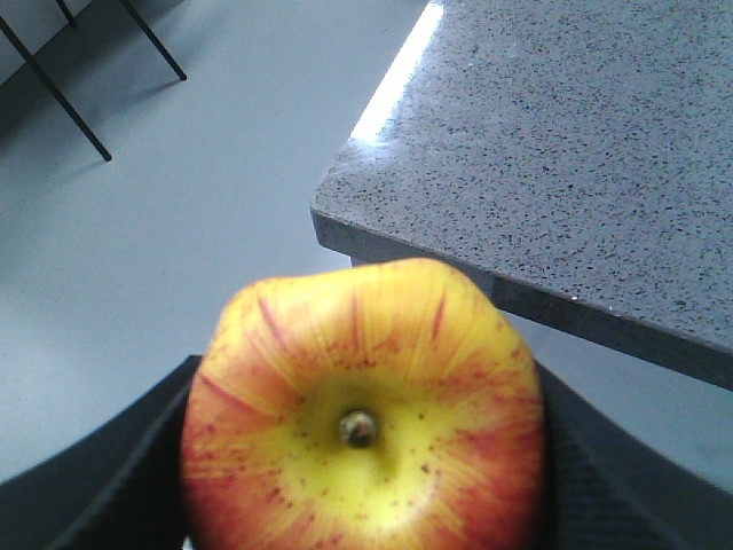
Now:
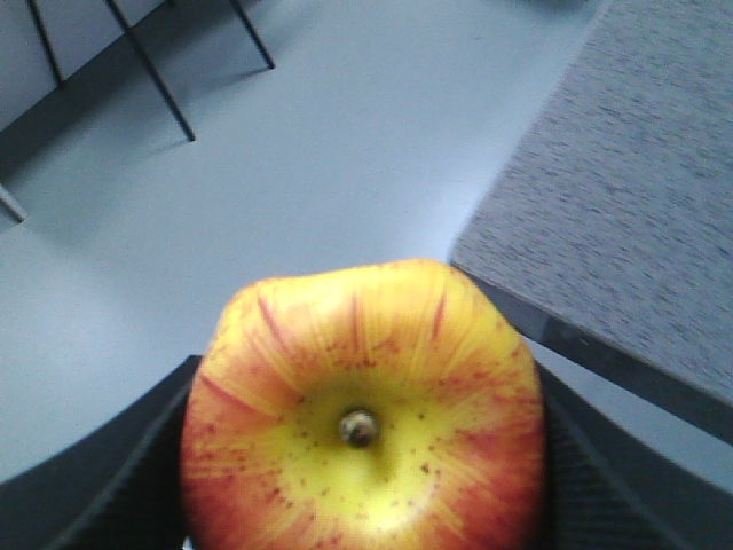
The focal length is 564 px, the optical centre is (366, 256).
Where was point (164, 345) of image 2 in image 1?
[103, 367]
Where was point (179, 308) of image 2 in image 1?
[114, 328]
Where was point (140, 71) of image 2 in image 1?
[48, 96]
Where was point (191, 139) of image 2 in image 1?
[108, 159]
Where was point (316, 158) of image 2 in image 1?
[238, 163]
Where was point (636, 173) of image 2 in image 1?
[474, 114]
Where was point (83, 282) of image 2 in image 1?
[10, 316]
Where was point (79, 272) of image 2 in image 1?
[5, 306]
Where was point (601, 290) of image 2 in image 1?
[446, 217]
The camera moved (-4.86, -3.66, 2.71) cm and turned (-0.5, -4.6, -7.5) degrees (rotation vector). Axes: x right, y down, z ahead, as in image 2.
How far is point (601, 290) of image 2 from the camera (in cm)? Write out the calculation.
Same point in image 1: (446, 217)
Lens distortion: small
Without the rotation = (446, 217) rotated by (0.5, 4.6, 7.5) degrees = (498, 225)
Parallax in x = 498 - 601 = -103 px
Pixels from centre = 498 - 366 = 132 px
Depth = (focal length × move right - pixels from centre × move ahead) / parallax = (564 × (-4.86) - 132 × 2.71) / (-103) = (-2741.04 - 357.72) / (-103) = -3098.76 / (-103) = 30.1 cm
